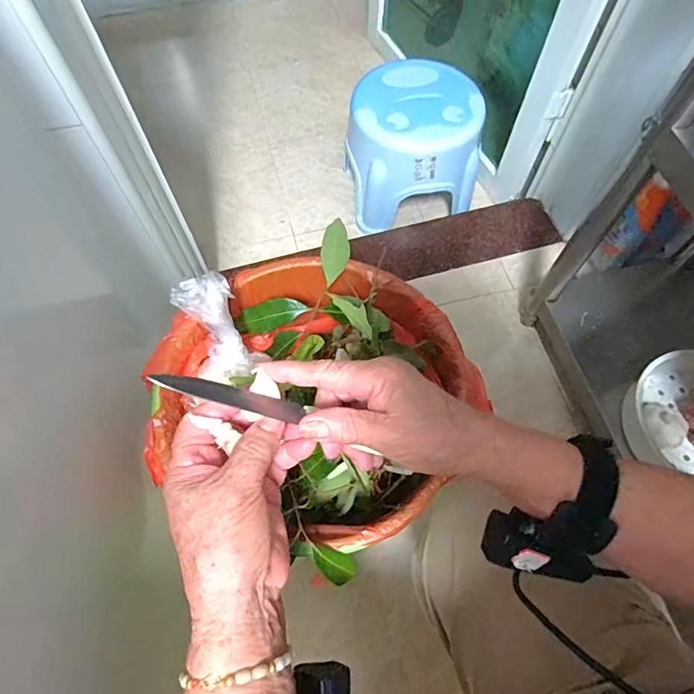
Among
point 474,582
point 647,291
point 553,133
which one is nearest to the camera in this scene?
point 474,582

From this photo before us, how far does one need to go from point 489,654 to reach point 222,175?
1.13 meters

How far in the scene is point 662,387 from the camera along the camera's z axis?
2.441 ft

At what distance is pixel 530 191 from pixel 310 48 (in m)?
0.81

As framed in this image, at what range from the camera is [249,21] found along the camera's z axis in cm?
149.4

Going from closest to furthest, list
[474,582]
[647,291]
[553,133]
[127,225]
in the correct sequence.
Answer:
[474,582]
[127,225]
[647,291]
[553,133]

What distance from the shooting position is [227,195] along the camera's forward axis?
114.8 cm

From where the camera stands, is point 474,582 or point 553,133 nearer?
point 474,582

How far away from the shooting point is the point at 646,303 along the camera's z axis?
82.2 cm

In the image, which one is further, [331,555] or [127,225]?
[127,225]

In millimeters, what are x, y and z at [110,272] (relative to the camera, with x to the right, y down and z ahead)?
(-347, -109, 698)

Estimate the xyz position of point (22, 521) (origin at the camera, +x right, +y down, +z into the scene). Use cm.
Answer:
(-35.8, 19.3, 52.5)

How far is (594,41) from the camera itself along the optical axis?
0.78 meters

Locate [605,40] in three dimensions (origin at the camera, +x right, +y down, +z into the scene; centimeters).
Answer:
(41.3, -49.0, 75.9)

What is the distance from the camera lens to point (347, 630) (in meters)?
0.66

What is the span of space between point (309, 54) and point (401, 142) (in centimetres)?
69.5

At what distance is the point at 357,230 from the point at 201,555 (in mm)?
944

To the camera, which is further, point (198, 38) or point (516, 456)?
point (198, 38)

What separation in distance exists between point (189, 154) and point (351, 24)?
696 mm

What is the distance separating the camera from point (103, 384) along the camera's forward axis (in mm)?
691

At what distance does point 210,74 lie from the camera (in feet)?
4.57

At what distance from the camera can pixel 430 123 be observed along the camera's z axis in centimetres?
91.8

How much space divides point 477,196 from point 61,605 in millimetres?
1142
